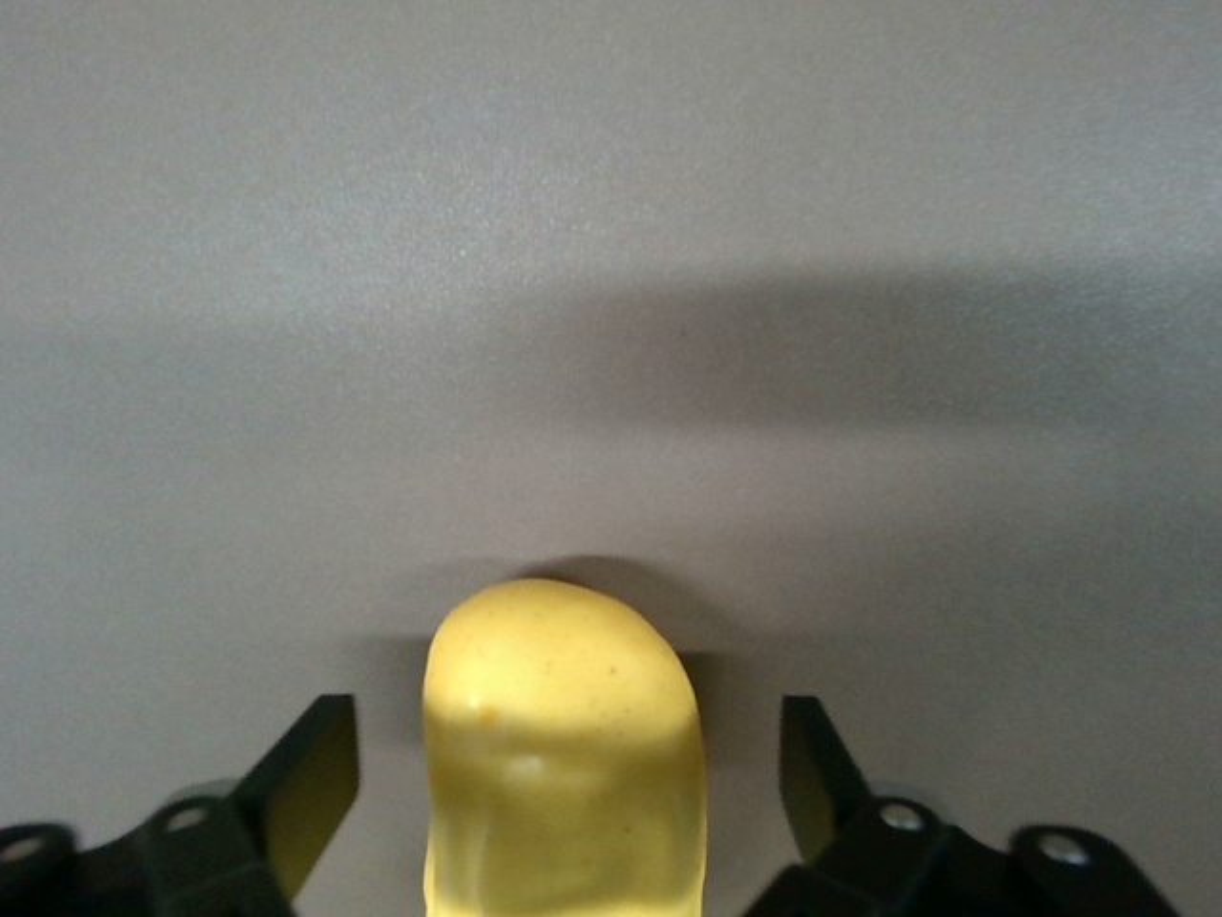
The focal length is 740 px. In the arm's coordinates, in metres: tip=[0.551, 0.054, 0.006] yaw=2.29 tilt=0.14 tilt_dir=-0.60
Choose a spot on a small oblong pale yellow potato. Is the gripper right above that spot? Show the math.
Small oblong pale yellow potato: pixel (562, 721)
Going straight down, the gripper lands at: (570, 746)
Error right in the image ≈ 0.004 m
Error up in the image ≈ 0.019 m
Image right, in the arm's axes = (cos(yaw), sin(yaw)) = (cos(2.29), sin(2.29)) = (-0.659, 0.752)
Image up, in the arm's axes = (-sin(yaw), cos(yaw)) = (-0.752, -0.659)
Move = error right × image right + error up × image up = 0.004 × (-0.659, 0.752) + 0.019 × (-0.752, -0.659) = (-0.017, -0.010) m
Target = tip + move = (0.551, 0.054) + (-0.017, -0.010) = (0.534, 0.044) m
Distance to move = √((-0.017)² + (-0.010)²) = 0.01972 m
Lined up (within 0.02 m)? 0.01972 < 0.02, so yes
